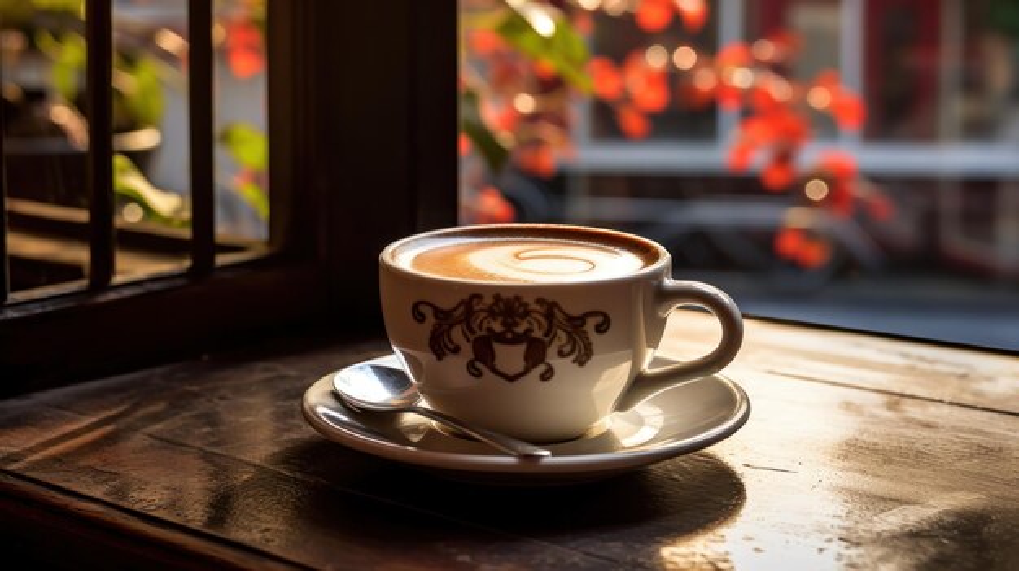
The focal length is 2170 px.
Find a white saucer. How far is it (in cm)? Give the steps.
Location: (568, 459)
Edge pixels: (321, 433), (747, 417)
Span in the image = √((747 − 321)² + (433 − 417)²) = 426 px
Actual span ≈ 14.6 cm
Depth = focal length × actual span ÷ span in the image = 2170 × 14.6 ÷ 426 = 74.4 cm
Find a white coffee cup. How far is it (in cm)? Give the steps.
Location: (539, 322)
Edge pixels: (383, 313), (741, 339)
Span in the image = √((741 − 383)² + (339 − 313)²) = 359 px
Actual span ≈ 12.0 cm
Depth = focal length × actual span ÷ span in the image = 2170 × 12.0 ÷ 359 = 72.5 cm
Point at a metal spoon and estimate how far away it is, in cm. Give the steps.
Location: (406, 399)
Edge pixels: (334, 374), (547, 456)
Span in the image = √((547 − 334)² + (456 − 374)²) = 228 px
Actual span ≈ 8.2 cm
Depth = focal length × actual span ÷ span in the image = 2170 × 8.2 ÷ 228 = 78.0 cm
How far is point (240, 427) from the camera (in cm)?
80.5
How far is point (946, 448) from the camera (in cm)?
78.1
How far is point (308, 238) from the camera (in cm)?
97.5
